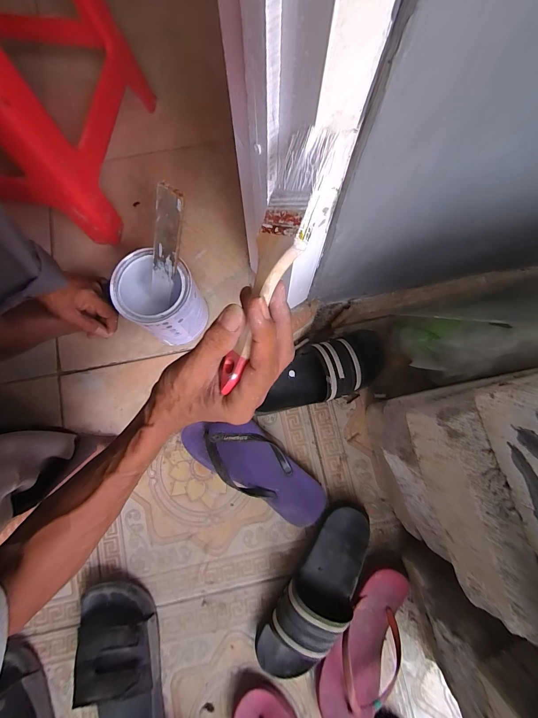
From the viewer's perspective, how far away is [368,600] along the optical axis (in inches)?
19.21

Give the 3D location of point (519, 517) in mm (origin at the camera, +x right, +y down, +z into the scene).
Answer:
(196, 124, 240)

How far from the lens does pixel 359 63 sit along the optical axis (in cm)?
16.3

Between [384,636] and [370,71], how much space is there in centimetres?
69.8

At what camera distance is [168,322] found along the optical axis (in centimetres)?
39.7

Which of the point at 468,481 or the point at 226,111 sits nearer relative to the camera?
the point at 468,481

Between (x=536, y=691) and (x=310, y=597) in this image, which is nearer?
(x=536, y=691)

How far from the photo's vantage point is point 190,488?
20.76 inches

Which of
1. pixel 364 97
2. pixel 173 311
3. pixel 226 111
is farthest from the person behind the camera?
pixel 226 111

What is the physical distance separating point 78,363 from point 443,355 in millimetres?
552

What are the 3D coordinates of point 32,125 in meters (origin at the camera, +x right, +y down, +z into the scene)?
(-0.280, -0.277, 0.363)

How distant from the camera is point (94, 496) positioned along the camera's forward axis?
0.26 meters

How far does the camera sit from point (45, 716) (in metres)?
0.46

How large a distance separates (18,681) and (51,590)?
366mm

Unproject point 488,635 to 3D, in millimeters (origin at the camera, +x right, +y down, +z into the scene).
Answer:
(226, 284, 315)

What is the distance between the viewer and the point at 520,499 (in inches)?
9.23

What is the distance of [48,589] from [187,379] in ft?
0.79

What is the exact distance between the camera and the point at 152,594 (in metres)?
0.50

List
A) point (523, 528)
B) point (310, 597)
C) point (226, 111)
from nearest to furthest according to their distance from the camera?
point (523, 528), point (310, 597), point (226, 111)

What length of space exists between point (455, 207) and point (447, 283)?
28.4cm

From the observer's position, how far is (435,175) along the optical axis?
0.28m

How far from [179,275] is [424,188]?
0.970ft

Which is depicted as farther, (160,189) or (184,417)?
(160,189)
